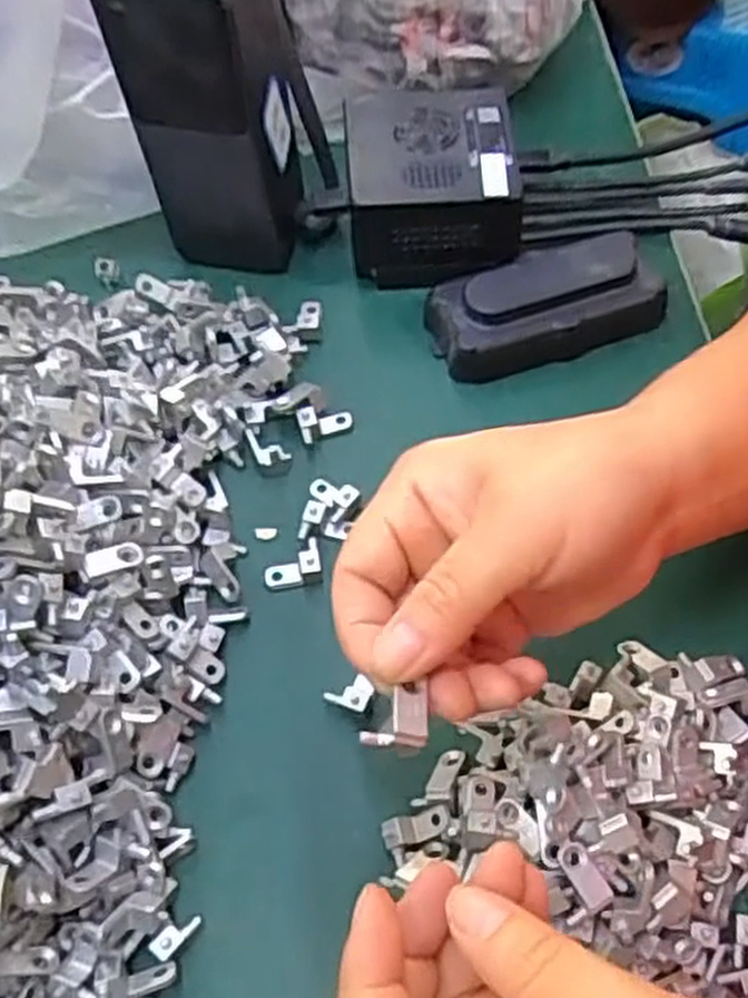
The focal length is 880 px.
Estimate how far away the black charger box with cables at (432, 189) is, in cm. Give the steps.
Edges: (430, 90), (430, 287)
Real size: about 9.3 cm
Size in pixels = 287 - 90 = 197 px
Distance from the camera = focal length * real size / size in pixels = 880 * 9.3 / 197 = 41.5 cm
